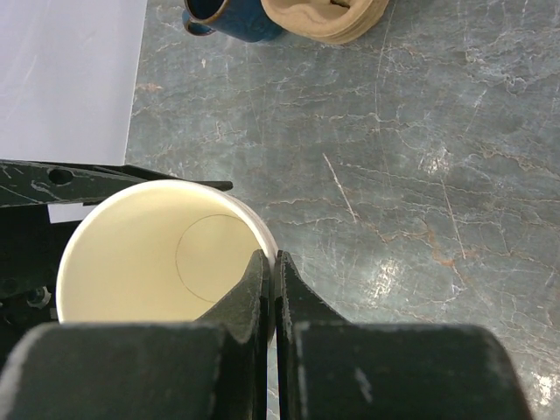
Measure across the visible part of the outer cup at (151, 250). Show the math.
True size: about 8.4 cm
Edges: (63, 251), (276, 250)
Size in pixels = sqrt((276 - 63)^2 + (251 - 250)^2) = 213 px
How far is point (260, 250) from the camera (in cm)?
14.0
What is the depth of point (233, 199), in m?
0.135
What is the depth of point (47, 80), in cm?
48.8
